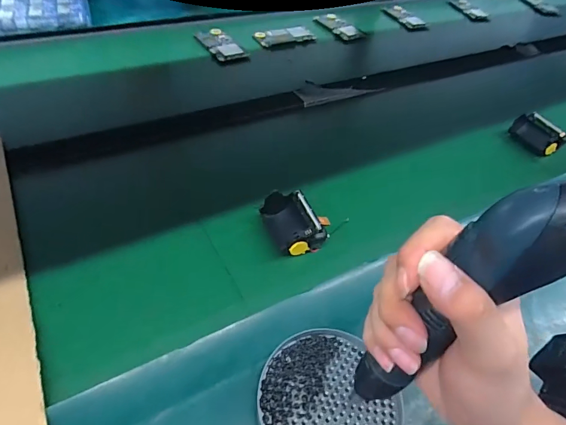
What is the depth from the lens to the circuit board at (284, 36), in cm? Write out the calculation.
Edge pixels: (255, 40), (311, 32)
Actual span parallel to the image plane ≈ 11.7 cm
Span in pixels = √((311 - 255)² + (40 - 32)²) = 57 px
Focal length ≈ 390 px
Depth = focal length × actual span / span in pixels = 390 × 11.7 / 57 = 80.1 cm
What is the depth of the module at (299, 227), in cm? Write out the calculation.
Edge pixels: (266, 196), (318, 249)
Actual span parallel to the image plane ≈ 8.2 cm
Span in pixels = √((318 - 266)² + (249 - 196)²) = 74 px
Depth = focal length × actual span / span in pixels = 390 × 8.2 / 74 = 43.2 cm
